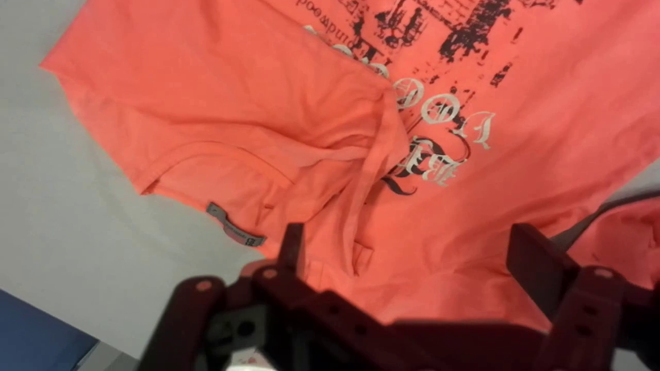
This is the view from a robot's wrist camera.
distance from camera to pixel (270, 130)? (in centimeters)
29.1 cm.
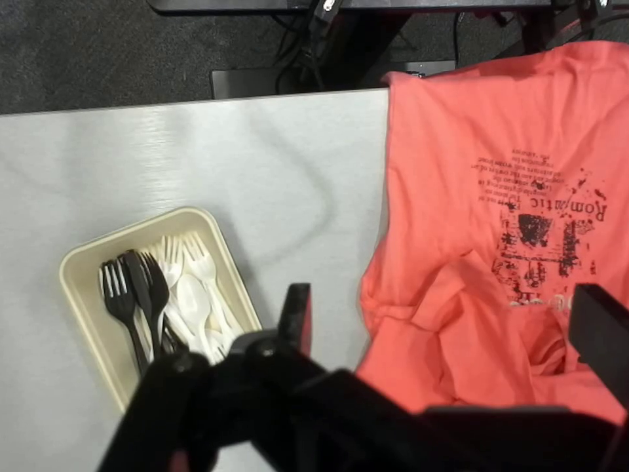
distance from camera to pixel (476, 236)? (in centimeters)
53.5 cm.
